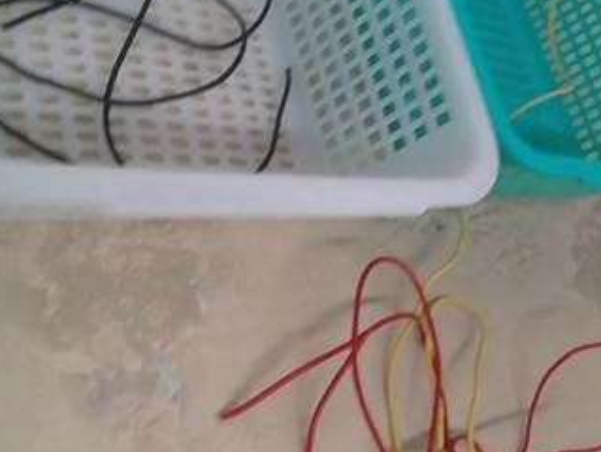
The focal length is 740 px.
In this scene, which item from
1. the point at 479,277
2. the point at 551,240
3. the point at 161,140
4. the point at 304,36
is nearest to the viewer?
the point at 161,140

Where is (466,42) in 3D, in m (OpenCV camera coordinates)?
(0.087, -0.096, 0.380)

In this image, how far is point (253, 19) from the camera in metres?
0.45

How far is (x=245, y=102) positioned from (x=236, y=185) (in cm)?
16.6

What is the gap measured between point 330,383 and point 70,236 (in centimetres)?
14.1

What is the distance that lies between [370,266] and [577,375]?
198 mm

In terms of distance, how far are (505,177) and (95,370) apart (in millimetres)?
240

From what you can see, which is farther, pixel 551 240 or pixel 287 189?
pixel 551 240

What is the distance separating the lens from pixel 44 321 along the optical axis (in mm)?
313

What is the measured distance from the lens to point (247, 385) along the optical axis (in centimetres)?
35.2

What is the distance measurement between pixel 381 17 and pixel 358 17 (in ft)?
0.04

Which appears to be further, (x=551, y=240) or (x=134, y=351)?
(x=551, y=240)

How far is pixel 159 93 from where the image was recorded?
0.39 metres

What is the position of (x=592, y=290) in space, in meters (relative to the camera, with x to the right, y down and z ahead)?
(0.220, 0.049, 0.539)

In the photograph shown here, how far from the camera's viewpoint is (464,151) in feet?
1.16

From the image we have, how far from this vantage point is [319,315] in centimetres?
39.2

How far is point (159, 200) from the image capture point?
0.24m

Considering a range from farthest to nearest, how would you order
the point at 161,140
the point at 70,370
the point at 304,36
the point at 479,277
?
the point at 479,277 > the point at 304,36 > the point at 161,140 > the point at 70,370

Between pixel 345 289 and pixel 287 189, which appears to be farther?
pixel 345 289

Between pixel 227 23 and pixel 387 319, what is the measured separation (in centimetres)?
19.4

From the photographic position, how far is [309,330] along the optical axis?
385mm

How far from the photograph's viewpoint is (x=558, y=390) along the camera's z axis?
473mm

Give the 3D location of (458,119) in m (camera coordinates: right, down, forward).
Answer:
(0.079, -0.053, 0.361)
